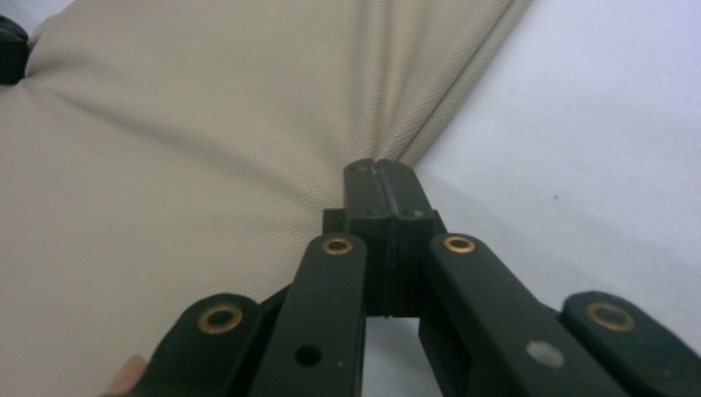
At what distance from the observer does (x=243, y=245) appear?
10.6 cm

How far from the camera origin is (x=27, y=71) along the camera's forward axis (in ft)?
0.567

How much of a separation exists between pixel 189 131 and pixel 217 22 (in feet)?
0.204

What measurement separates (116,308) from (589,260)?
13.6cm

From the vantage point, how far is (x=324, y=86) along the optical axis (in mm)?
124

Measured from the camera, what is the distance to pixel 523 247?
0.102 meters

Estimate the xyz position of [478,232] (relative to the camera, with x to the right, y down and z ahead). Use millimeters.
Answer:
(38, 10, 106)

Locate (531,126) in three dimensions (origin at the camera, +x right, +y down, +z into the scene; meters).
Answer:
(0.060, -0.024, 0.119)

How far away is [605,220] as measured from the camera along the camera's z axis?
0.333 ft

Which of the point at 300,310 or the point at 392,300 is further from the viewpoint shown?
the point at 392,300

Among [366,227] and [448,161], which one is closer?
[366,227]

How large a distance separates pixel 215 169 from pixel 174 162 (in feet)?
0.066

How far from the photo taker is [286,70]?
0.440 feet

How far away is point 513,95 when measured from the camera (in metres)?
0.125

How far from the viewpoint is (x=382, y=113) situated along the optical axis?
11.3 cm

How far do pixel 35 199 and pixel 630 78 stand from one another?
0.222 m

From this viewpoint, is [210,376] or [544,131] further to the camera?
[544,131]

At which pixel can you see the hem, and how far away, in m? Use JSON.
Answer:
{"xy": [248, 124], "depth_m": 0.127}
